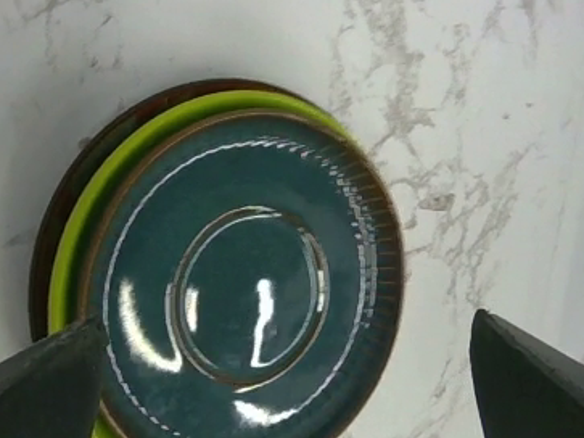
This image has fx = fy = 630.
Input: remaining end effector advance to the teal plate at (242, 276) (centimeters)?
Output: 6.3
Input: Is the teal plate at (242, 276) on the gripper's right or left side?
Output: left
